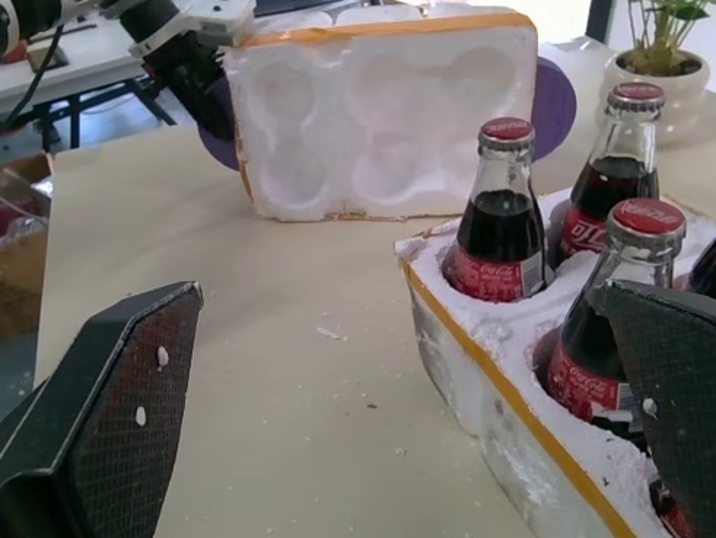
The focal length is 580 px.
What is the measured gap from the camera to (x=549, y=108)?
0.506 m

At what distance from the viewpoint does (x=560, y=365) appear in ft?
0.858

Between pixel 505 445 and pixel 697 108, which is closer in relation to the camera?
pixel 505 445

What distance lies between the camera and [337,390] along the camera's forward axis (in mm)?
405

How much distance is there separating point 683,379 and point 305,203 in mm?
487

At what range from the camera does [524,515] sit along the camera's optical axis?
31.1cm

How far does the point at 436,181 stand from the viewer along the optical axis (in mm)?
515

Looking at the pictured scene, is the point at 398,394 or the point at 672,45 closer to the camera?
the point at 398,394

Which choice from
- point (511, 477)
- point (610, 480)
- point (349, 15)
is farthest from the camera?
point (349, 15)

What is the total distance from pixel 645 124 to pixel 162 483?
32.0cm

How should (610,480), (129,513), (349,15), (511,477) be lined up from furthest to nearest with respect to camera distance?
(349,15) > (511,477) > (610,480) > (129,513)

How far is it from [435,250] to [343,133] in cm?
20.1

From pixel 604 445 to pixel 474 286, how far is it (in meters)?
0.110

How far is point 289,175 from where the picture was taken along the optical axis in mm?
542

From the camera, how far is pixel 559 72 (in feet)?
1.608

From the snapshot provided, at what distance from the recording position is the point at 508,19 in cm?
43.9

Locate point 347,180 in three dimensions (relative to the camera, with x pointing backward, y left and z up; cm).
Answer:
(-52.9, 1.0, 8.2)

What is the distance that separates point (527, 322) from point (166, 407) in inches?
9.51

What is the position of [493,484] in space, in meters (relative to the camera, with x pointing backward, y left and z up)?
(-0.339, -0.078, -0.125)

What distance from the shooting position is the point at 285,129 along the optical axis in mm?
512

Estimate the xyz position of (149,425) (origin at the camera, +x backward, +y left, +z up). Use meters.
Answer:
(-0.074, 0.027, -0.020)

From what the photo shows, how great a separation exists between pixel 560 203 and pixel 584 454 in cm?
17.6
